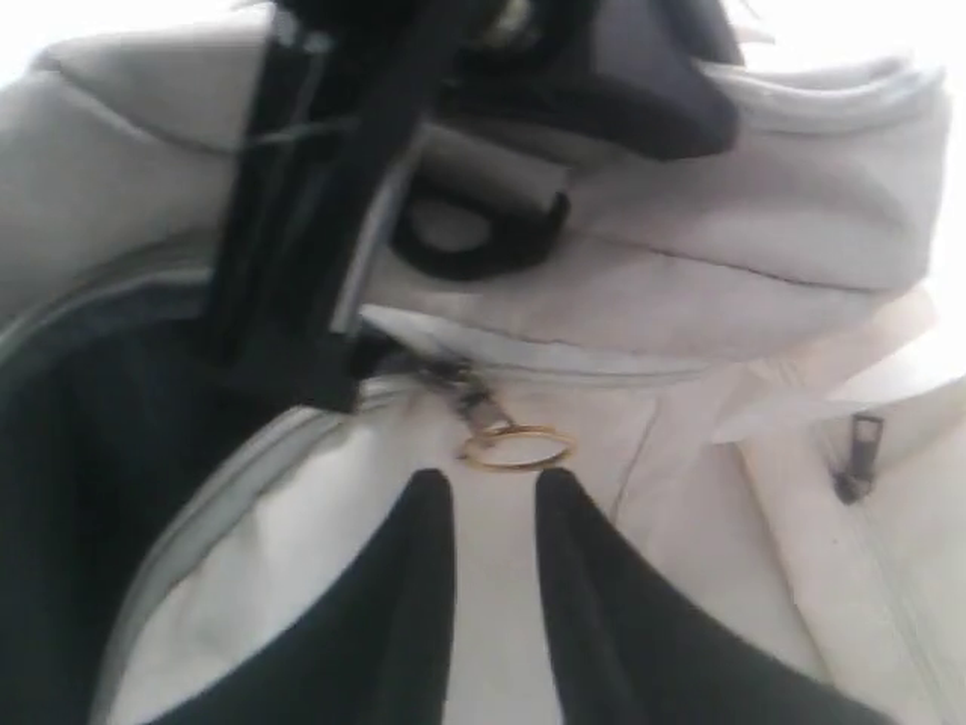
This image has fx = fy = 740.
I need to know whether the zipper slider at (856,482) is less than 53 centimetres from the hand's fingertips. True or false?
true

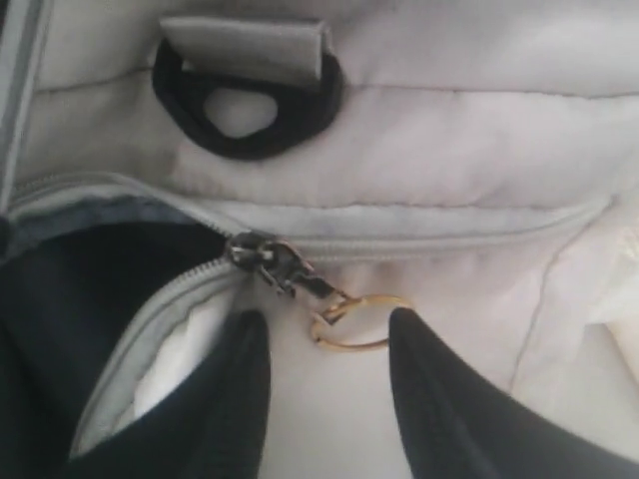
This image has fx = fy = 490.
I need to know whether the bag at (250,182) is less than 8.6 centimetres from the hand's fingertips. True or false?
true

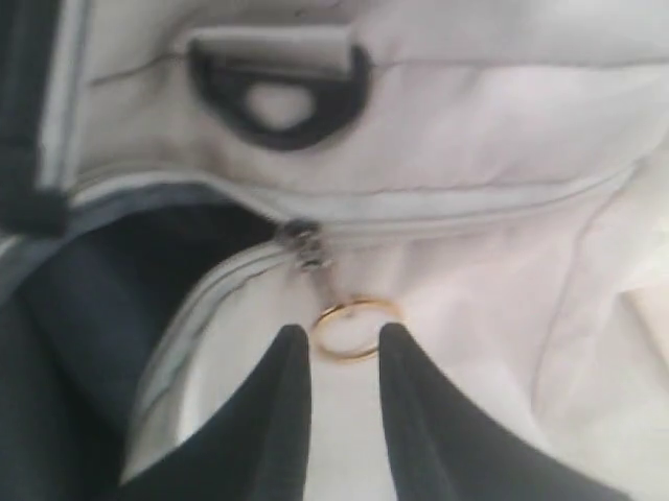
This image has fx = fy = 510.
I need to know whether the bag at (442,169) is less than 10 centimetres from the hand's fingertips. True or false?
true

